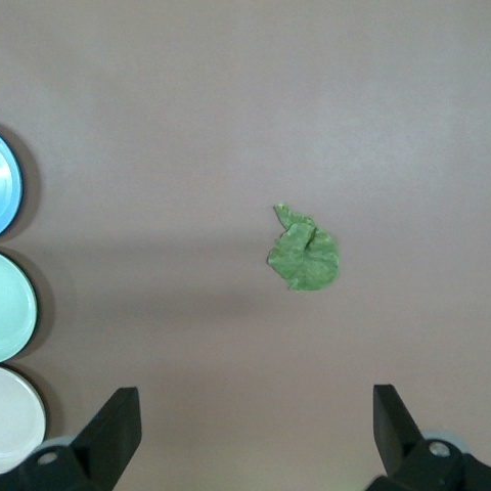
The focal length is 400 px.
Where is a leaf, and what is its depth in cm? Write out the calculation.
Location: (303, 256)
Edge pixels: (300, 289), (309, 217)
Size in the image = sqrt((309 - 300)**2 + (289 - 217)**2) = 73 px
True size ~ 11.5 cm
Distance from the camera = focal length * true size / size in the image = 400 * 11.5 / 73 = 63.0 cm
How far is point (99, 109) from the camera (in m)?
0.598
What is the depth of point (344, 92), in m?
0.581
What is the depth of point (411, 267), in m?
0.618
